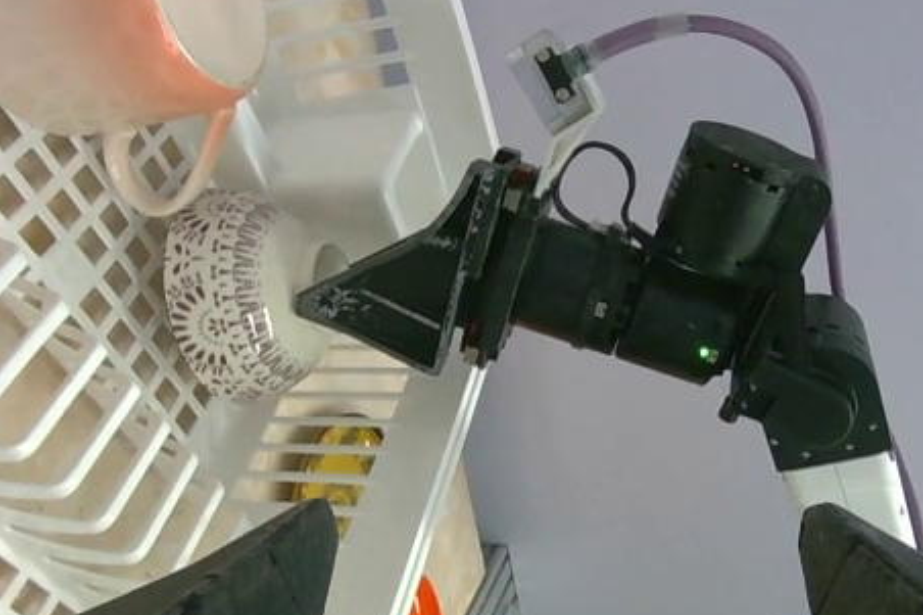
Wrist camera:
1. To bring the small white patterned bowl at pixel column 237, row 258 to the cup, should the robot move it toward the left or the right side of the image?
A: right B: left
B
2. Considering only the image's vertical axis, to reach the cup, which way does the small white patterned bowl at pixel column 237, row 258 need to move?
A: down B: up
B
